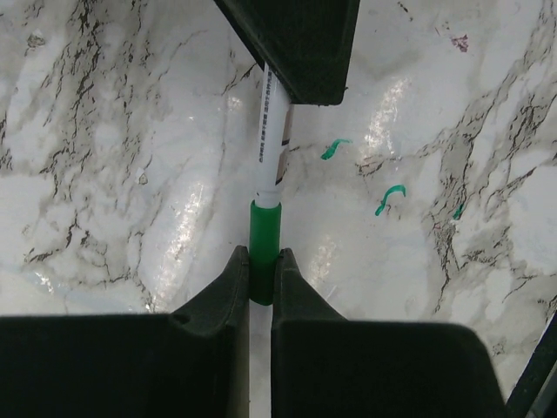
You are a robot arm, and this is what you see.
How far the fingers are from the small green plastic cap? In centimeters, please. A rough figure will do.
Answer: The fingertips are 2 cm from the small green plastic cap.
